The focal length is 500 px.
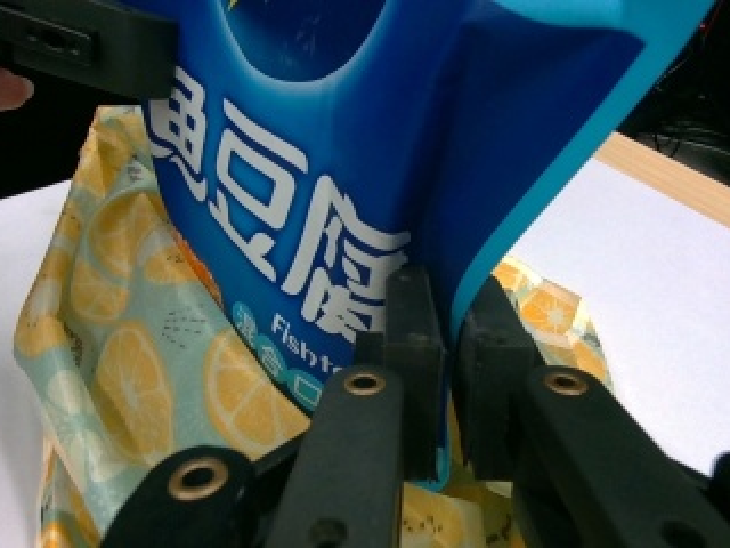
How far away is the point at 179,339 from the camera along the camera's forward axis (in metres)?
0.162

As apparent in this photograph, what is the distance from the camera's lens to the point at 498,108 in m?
0.071

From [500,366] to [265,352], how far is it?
95mm

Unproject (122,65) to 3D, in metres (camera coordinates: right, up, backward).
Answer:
(-0.067, 0.058, -0.140)

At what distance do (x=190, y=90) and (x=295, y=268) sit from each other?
0.191 feet

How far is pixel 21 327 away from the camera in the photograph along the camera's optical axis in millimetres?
190

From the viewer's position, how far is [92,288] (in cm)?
19.5

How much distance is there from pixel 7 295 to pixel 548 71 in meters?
0.329

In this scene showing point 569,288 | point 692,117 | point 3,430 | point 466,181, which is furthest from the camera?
point 692,117

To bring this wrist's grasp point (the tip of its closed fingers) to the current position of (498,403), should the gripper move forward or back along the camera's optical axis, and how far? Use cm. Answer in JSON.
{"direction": "back", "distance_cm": 3.5}

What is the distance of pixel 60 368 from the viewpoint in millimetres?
179

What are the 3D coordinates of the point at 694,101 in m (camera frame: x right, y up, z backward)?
(1.197, 0.626, -1.719)

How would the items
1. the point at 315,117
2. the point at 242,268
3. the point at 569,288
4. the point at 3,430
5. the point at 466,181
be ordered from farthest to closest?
the point at 569,288, the point at 3,430, the point at 242,268, the point at 315,117, the point at 466,181

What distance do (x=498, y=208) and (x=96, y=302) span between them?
169 millimetres

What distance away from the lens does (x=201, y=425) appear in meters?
0.150

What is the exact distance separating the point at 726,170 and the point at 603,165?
150.8 cm

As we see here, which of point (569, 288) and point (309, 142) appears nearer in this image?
point (309, 142)

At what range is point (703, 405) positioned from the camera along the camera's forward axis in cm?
24.3

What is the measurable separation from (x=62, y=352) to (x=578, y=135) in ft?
0.607

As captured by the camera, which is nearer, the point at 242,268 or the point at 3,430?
the point at 242,268

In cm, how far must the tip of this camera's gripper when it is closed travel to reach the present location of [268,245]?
5.6

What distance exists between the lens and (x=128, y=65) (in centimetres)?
13.8

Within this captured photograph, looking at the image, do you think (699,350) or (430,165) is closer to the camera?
(430,165)

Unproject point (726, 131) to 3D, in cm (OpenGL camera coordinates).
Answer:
(117.9, 46.6, -153.8)

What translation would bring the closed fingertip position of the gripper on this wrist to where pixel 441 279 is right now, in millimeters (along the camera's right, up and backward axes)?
(-1, 5, 20)

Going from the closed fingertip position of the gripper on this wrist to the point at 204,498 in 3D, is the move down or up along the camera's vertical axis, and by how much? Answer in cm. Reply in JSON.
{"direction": "down", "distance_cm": 1.8}

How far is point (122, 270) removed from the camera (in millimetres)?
192
